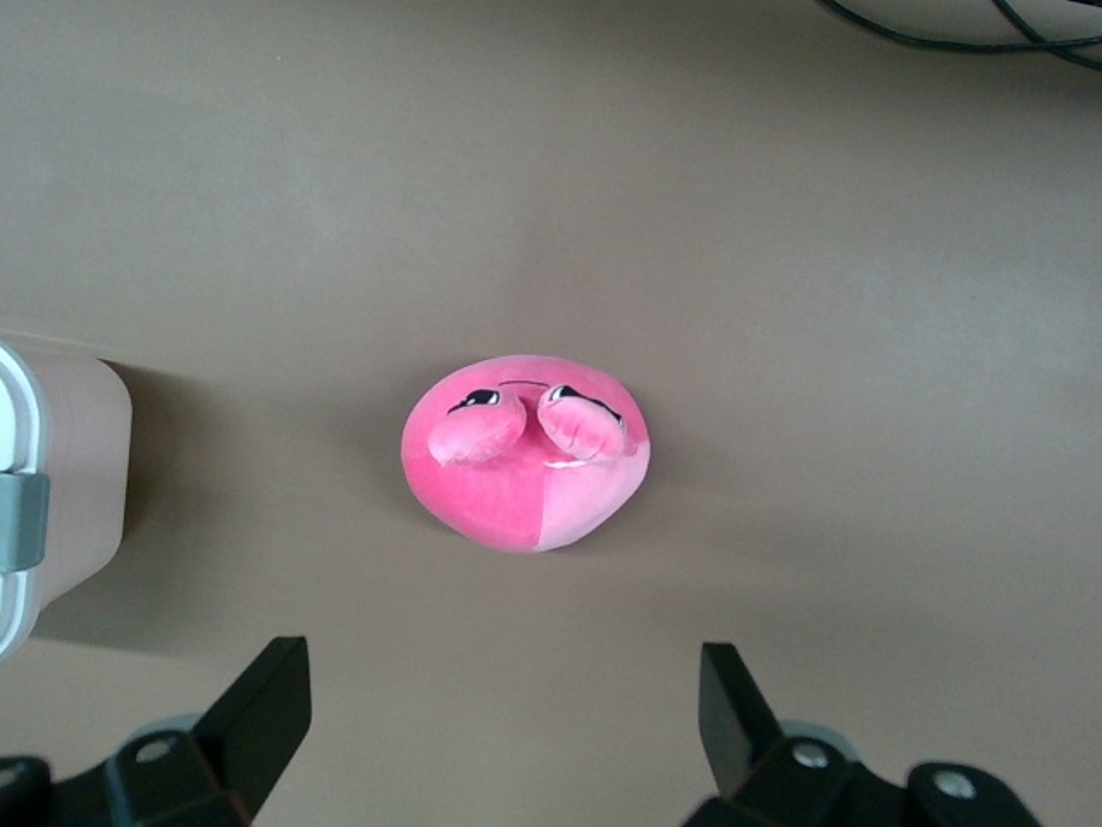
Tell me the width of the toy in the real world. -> 18.3cm
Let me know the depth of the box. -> 43.6cm
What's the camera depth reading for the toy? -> 41.4cm
